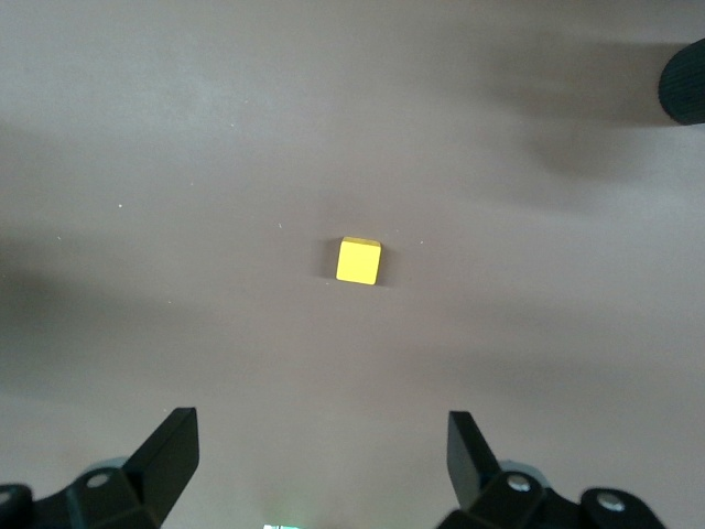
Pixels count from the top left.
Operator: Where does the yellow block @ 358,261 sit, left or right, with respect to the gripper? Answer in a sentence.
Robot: To center on the yellow block @ 358,261, the arm must translate right.
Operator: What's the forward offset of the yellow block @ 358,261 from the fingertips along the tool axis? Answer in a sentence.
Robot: In the pointing direction, the distance still to close between the jaws and the yellow block @ 358,261 is 36.8 centimetres.
